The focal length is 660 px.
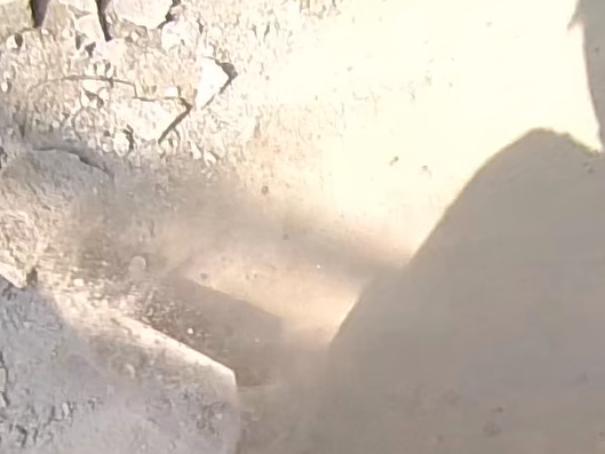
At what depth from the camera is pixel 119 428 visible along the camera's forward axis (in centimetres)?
49.1

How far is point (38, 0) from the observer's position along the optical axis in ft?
1.802

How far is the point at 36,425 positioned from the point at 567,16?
0.510 meters

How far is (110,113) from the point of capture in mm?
532

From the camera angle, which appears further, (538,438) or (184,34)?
(184,34)

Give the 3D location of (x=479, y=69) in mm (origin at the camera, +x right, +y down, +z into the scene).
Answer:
(132, -117, 518)

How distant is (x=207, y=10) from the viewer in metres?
0.541

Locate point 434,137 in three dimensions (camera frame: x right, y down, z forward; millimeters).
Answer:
(98, -66, 513)

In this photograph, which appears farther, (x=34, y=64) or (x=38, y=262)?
(x=34, y=64)

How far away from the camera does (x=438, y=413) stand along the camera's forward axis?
483 millimetres

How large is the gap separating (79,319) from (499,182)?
322 millimetres

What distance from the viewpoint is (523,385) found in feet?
1.569

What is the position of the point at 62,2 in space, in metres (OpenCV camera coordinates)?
(-0.199, -0.183, 0.553)

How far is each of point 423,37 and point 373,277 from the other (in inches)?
7.42

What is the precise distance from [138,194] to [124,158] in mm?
33

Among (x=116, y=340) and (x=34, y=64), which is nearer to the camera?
(x=116, y=340)

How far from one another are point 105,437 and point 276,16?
13.99 inches

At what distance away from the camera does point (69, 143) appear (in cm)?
53.4

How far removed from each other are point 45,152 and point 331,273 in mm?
243

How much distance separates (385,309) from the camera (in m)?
0.497

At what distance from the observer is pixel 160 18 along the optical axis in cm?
53.6
